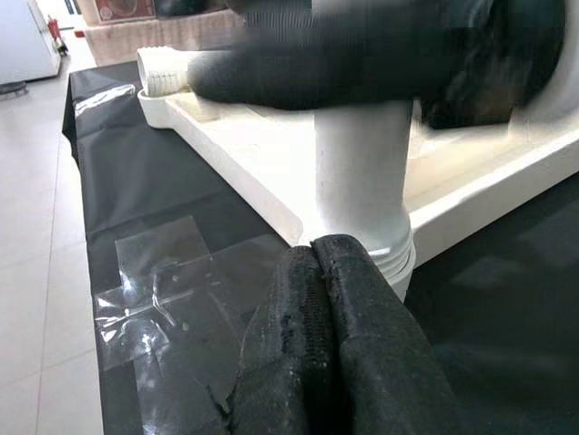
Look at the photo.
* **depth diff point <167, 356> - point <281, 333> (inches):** 4.7
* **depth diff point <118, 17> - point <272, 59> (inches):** 39.3
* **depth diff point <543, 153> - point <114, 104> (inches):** -8.7
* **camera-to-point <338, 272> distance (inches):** 2.9
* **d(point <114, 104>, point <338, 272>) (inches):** 18.9
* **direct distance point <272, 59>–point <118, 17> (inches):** 49.1
